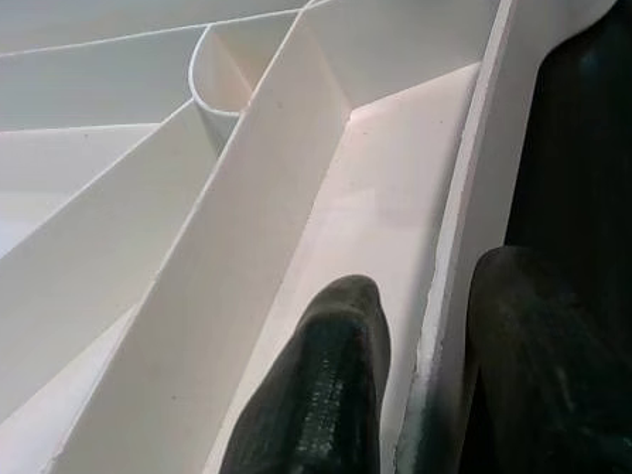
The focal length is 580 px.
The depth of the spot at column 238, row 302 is 14.1 centimetres.
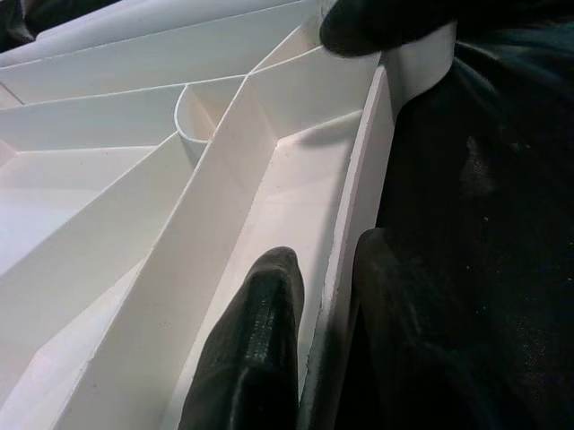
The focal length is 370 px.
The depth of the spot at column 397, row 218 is 13.6 centimetres.
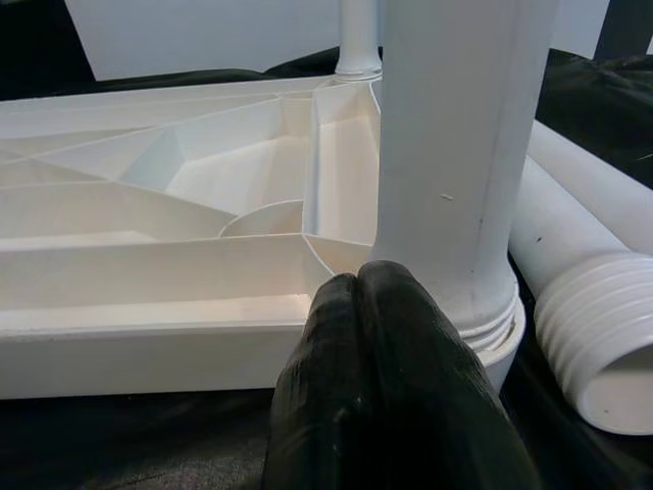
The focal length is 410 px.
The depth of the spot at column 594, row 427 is 13.0 centimetres.
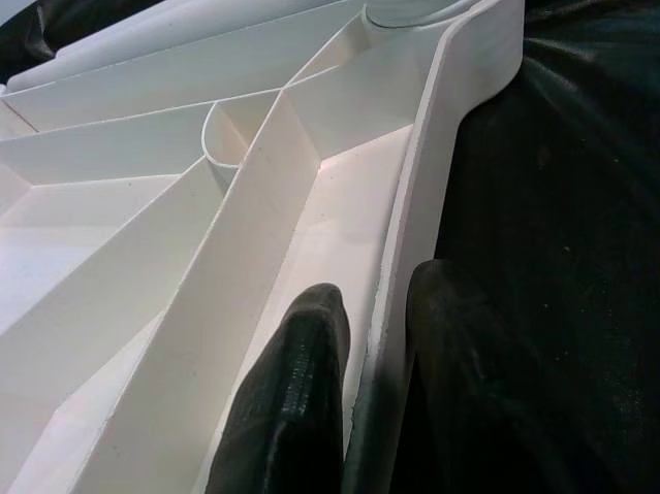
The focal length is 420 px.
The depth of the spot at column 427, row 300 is 8.2 centimetres.
